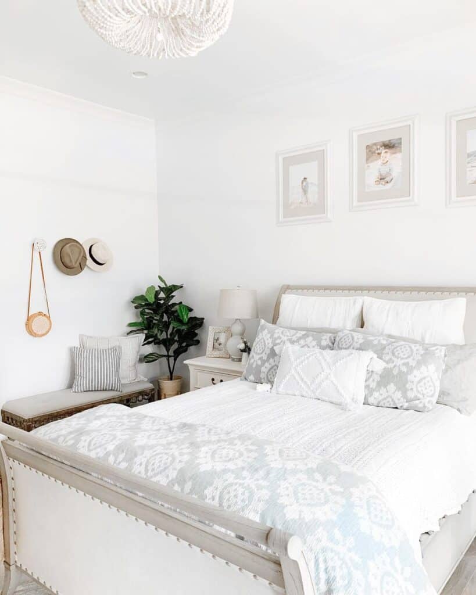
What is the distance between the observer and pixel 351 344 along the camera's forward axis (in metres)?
2.67

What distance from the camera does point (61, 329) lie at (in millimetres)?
3910

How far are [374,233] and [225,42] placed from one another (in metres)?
1.49

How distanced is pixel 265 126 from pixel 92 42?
4.57 feet

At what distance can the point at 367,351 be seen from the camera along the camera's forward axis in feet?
8.36

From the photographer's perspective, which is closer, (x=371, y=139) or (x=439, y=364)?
(x=439, y=364)

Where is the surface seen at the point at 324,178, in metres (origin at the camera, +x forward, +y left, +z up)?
(3.51, -0.60, 0.83)

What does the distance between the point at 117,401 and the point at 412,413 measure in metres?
2.24

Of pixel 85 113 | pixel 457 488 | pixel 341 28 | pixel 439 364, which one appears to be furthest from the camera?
pixel 85 113

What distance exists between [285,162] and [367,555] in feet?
9.65

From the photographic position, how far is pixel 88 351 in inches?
150

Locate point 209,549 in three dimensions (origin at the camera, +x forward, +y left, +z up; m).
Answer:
(1.31, 0.07, -0.66)

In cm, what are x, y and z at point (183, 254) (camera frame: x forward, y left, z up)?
(446, 49, 38)

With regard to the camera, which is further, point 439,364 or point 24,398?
point 24,398

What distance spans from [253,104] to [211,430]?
9.12 feet

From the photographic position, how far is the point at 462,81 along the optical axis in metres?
2.89

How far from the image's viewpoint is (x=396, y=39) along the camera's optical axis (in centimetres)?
296

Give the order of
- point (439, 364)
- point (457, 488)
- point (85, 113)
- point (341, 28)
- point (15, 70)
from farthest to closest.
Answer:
1. point (85, 113)
2. point (15, 70)
3. point (341, 28)
4. point (439, 364)
5. point (457, 488)

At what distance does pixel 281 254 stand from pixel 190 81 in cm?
140

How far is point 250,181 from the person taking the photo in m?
3.95

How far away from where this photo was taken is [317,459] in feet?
5.20

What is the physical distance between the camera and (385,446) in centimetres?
184
